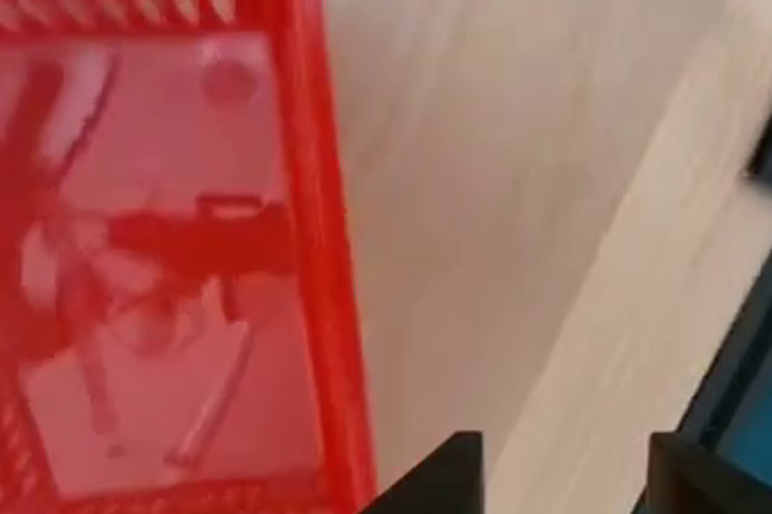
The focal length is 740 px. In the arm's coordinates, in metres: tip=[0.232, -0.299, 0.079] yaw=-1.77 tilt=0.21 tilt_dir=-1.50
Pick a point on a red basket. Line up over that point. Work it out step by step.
Red basket: pixel (69, 420)
Going straight down, the gripper lands at: (468, 314)
Gap right in the image ≈ -0.102 m
Gap up in the image ≈ -0.023 m
Image right, in the arm's axes = (cos(yaw), sin(yaw)) = (cos(-1.77), sin(-1.77)) = (-0.198, -0.980)
Image up, in the arm's axes = (-sin(yaw), cos(yaw)) = (0.980, -0.198)
Move = gap right * image right + gap up * image up = -0.102 * (-0.198, -0.980) + (-0.023) * (0.980, -0.198) = (-0.002, 0.105) m
Target = tip + move = (0.232, -0.299) + (-0.002, 0.105) = (0.230, -0.194) m
Length of the move = sqrt((-0.002)^2 + 0.105^2) = 0.105 m
Lined up before the move (within 0.02 m)? 0.105 >= 0.02, so no
